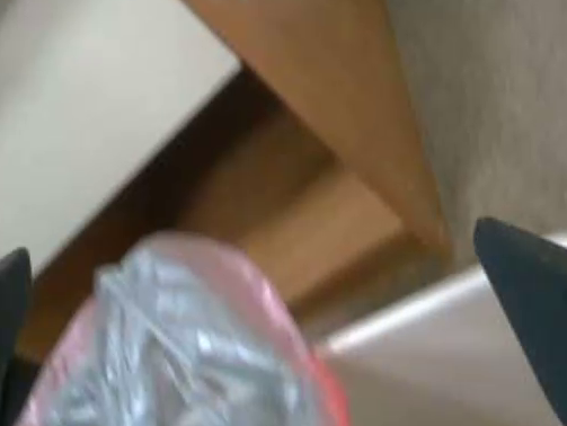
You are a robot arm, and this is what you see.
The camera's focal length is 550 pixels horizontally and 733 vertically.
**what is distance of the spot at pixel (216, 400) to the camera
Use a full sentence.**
The distance between the lens and the spot at pixel (216, 400) is 0.257m.

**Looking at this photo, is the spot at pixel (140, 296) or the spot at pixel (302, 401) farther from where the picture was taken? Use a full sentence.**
Between the spot at pixel (140, 296) and the spot at pixel (302, 401), the more distant from the lens is the spot at pixel (140, 296).

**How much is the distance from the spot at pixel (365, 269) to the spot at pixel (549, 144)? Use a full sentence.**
The estimated distance from the spot at pixel (549, 144) to the spot at pixel (365, 269) is 0.179m.

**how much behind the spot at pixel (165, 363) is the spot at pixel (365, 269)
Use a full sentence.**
The spot at pixel (365, 269) is more remote from the camera than the spot at pixel (165, 363) by 0.263m.

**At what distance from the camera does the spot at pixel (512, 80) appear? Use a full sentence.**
The spot at pixel (512, 80) has a depth from the camera of 0.558m.

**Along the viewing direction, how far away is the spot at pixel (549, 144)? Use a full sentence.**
Seen from the camera, the spot at pixel (549, 144) lies at a depth of 0.516m.

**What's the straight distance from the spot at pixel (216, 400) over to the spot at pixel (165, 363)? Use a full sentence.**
The spot at pixel (165, 363) lies at a distance from the spot at pixel (216, 400) of about 0.034m.

